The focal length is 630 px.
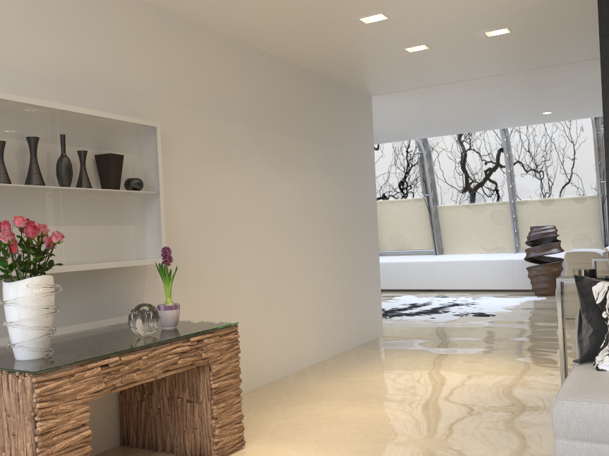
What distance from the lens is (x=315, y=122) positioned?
6.31 meters

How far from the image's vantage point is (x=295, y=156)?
5.93 meters

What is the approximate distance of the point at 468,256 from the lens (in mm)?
12391

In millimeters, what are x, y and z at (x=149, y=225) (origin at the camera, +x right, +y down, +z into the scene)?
(-982, -18, 3974)

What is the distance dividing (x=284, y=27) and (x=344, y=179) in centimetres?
221

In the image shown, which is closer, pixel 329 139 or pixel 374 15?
pixel 374 15

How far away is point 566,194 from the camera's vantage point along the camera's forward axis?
11549mm

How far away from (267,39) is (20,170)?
267 centimetres

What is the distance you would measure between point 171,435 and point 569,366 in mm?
2721

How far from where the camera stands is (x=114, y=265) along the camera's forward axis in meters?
3.70

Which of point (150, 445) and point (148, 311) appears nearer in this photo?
point (148, 311)

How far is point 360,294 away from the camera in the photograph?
278 inches

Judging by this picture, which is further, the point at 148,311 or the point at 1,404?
the point at 148,311

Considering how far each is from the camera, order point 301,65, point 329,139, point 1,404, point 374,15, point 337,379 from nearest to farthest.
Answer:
point 1,404 < point 374,15 < point 337,379 < point 301,65 < point 329,139

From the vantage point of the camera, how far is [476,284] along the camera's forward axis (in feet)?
39.8

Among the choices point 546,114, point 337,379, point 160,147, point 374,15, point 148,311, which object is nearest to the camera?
point 148,311

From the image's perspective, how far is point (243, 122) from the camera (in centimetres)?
522

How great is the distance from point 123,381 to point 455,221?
1050 centimetres

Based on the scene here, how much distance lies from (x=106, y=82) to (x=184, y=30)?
940mm

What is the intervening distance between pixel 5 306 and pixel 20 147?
2.88 feet

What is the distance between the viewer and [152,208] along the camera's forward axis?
4.00 metres

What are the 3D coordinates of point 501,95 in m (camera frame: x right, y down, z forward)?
(2.48, -1.67, 7.91)

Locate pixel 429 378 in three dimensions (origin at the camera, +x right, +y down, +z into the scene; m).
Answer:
(1.05, 1.27, 5.27)
